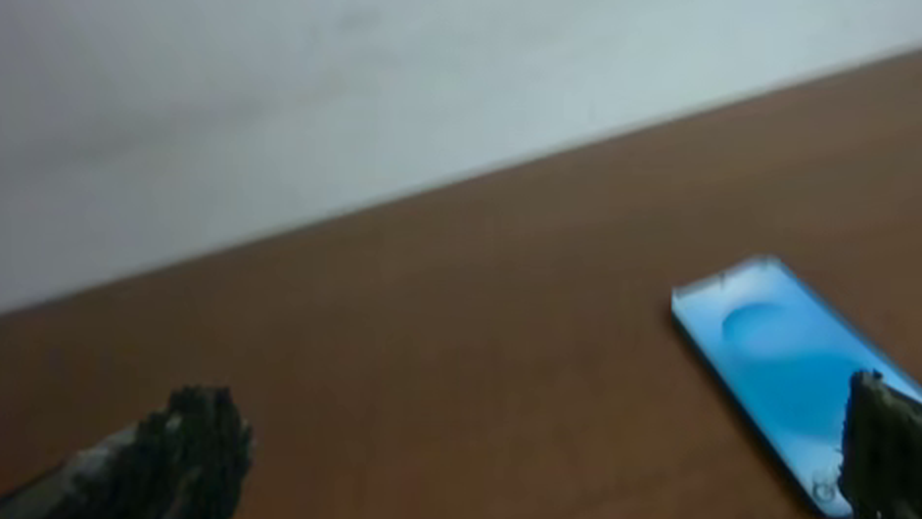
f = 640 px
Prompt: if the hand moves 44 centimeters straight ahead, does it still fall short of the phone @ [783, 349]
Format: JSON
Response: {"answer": false}

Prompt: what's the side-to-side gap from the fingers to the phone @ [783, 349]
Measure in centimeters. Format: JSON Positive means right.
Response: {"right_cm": 12.3}

